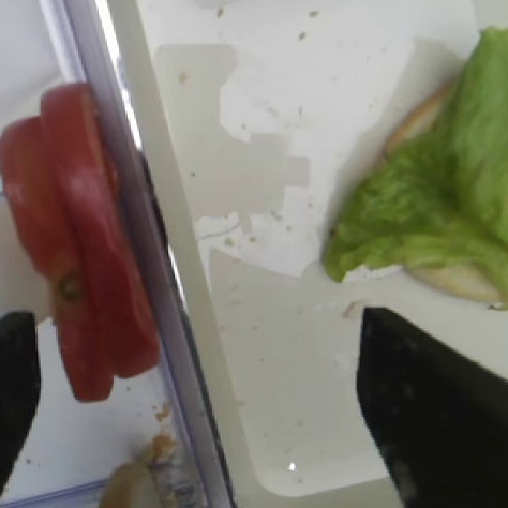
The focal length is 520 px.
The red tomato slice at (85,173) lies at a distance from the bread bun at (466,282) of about 15 cm.
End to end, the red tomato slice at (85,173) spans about 9 cm.
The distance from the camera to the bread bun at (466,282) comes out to 20 cm.
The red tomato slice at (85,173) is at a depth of 14 cm.
